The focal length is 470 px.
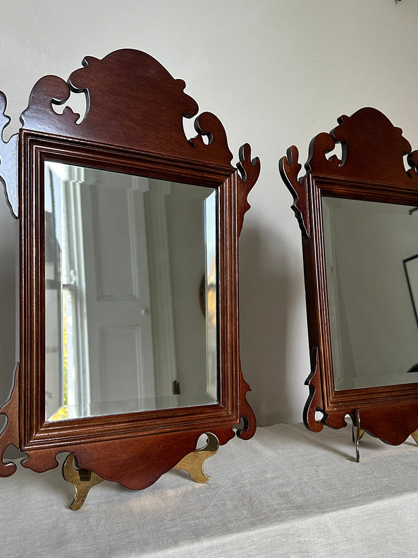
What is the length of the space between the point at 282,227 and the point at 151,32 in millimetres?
593

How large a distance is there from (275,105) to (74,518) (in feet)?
3.69

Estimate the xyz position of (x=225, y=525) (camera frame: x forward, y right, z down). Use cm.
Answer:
(63, 2, 34)

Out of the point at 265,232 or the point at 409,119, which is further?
the point at 409,119

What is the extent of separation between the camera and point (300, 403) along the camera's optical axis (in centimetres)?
128

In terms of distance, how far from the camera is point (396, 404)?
92 centimetres

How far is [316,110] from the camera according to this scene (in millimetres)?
1377

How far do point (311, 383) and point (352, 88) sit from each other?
3.27 ft

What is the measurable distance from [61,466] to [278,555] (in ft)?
1.63

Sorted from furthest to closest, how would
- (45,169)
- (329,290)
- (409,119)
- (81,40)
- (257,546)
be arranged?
(409,119), (81,40), (329,290), (45,169), (257,546)

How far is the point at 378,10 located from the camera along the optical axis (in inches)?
58.6

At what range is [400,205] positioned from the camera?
1025 mm

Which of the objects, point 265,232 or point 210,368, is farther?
point 265,232

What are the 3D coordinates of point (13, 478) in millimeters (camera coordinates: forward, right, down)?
(824, -348, 355)

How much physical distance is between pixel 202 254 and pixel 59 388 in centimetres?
33

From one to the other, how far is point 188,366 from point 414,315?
1.71ft

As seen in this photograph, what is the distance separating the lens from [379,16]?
4.88 feet

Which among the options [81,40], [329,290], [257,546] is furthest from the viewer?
[81,40]

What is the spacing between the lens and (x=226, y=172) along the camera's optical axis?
2.86 ft

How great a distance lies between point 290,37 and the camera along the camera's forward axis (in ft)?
4.47

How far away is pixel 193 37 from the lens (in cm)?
124

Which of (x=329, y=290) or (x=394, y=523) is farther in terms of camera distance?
(x=329, y=290)

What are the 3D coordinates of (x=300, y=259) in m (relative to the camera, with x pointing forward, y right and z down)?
(1.32, 0.26, -0.05)
